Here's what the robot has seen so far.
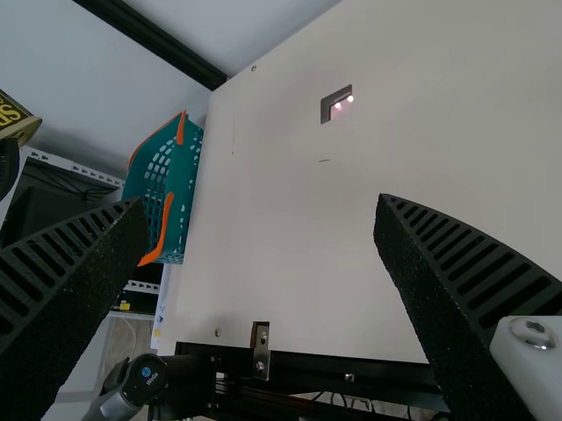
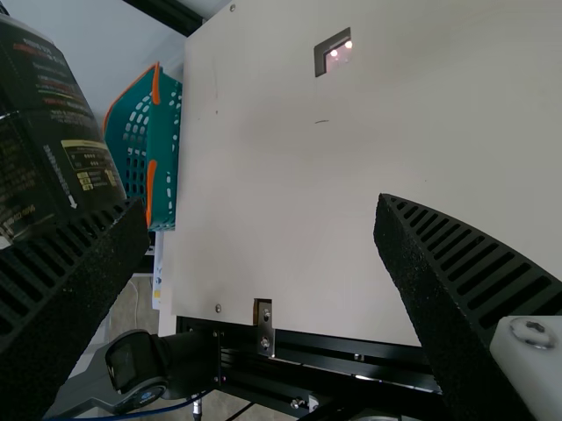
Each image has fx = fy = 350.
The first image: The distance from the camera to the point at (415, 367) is 37 centimeters.
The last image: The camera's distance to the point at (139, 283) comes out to 230 centimeters.
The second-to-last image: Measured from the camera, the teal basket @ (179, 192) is 77 centimeters away.
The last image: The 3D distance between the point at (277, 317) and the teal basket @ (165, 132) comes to 46 centimeters.
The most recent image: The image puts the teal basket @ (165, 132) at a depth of 72 centimeters.
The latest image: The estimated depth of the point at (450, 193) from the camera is 35 centimeters.
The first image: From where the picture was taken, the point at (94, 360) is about 243 centimeters away.
